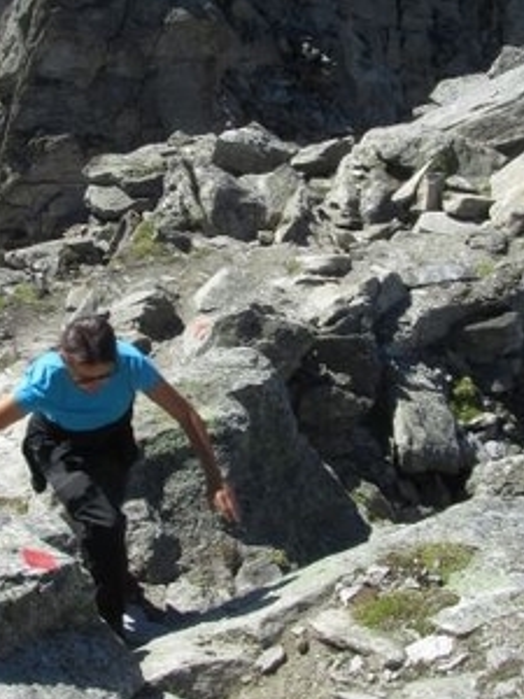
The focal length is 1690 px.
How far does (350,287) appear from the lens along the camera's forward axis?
50.7 ft

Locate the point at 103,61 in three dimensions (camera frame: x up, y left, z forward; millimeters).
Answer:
(6050, 3331, 35343)

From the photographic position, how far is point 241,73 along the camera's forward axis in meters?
36.9

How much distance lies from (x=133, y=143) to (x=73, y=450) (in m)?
25.2

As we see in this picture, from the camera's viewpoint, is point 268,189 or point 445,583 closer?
point 445,583

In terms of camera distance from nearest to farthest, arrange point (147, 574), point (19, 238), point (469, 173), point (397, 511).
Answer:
1. point (147, 574)
2. point (397, 511)
3. point (469, 173)
4. point (19, 238)

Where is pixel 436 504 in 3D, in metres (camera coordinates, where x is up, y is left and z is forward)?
(-1.26, -1.42, 13.78)

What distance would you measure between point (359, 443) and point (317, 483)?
1.66 meters

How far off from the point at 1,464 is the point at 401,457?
357 cm

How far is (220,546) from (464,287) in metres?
6.07

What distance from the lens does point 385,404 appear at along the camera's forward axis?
14.5 m

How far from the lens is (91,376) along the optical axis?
9288mm

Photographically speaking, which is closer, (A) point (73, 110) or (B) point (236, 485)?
(B) point (236, 485)

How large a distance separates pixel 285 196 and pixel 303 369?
19.1 feet

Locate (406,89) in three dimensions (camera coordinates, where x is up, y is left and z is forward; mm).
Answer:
(6631, -3687, 42979)

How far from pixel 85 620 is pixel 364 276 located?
8.25 metres

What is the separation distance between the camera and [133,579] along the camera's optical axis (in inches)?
410

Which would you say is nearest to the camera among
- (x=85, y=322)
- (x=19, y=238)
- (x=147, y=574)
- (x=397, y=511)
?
(x=85, y=322)

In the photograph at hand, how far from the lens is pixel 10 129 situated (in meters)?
34.4

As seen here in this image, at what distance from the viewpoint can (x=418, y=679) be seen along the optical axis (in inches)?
339

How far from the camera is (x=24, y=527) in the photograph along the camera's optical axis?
868 cm

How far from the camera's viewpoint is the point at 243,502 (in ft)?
37.9

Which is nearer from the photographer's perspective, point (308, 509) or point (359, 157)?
point (308, 509)
